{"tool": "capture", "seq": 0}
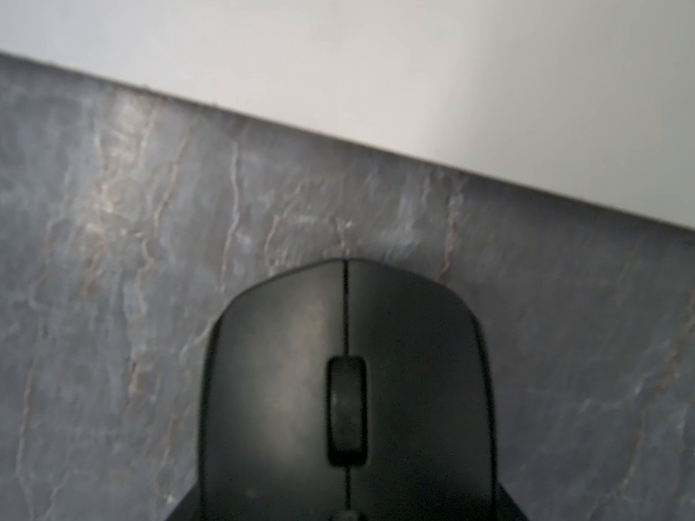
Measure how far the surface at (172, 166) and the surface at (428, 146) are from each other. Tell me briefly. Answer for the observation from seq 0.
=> About 2.0 inches apart.
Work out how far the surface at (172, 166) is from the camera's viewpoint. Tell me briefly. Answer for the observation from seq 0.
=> Close to 3.0 inches.
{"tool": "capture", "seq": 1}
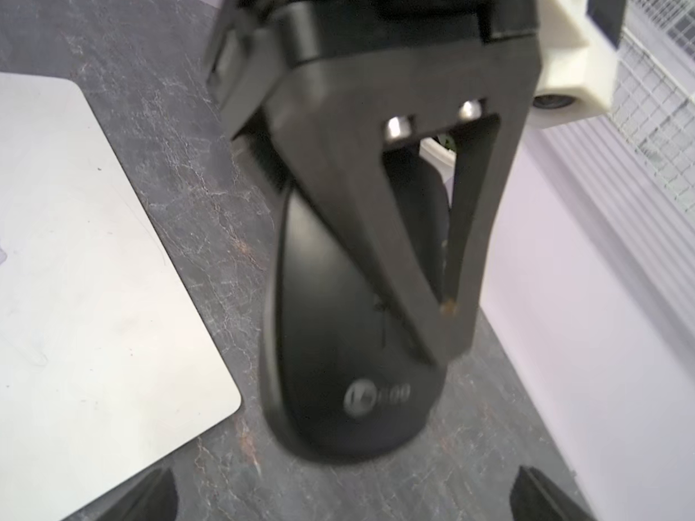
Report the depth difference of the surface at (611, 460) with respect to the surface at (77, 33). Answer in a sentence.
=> The surface at (611, 460) is 2.9 inches farther back.
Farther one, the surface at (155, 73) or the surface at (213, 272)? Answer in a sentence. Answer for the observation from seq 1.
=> The surface at (155, 73) is the farther one.
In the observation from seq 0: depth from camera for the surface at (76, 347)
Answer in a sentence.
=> It's roughly 3.3 inches from the lens.
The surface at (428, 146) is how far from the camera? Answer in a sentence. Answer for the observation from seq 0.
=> The camera is 2.6 inches from the surface at (428, 146).
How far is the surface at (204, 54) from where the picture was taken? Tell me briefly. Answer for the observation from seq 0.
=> Roughly 2.4 inches.
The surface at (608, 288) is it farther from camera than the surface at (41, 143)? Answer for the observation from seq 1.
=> yes
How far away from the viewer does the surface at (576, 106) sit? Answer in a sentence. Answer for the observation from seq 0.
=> It's about 2.6 inches away.
